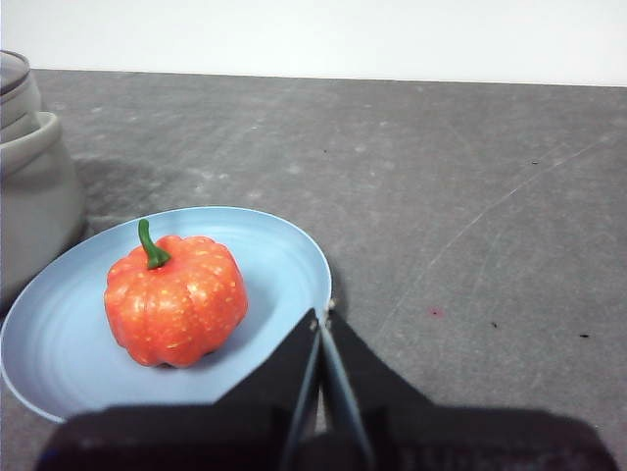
Query: How far does pixel (478, 347) sit from pixel (461, 240)?
a) 7.8 in b) 13.8 in c) 4.4 in
Result: c) 4.4 in
Query: How far does pixel (82, 154) sit from pixel (574, 97)?
a) 25.4 in b) 6.1 in c) 12.4 in
Result: a) 25.4 in
Query: How far does pixel (358, 407) sit from pixel (285, 253)?
a) 5.5 in b) 10.3 in c) 2.9 in
Result: b) 10.3 in
Query: Where along the depth axis is pixel (285, 253), counting from the camera?
a) 13.3 in b) 2.8 in c) 6.1 in d) 28.8 in
Result: a) 13.3 in
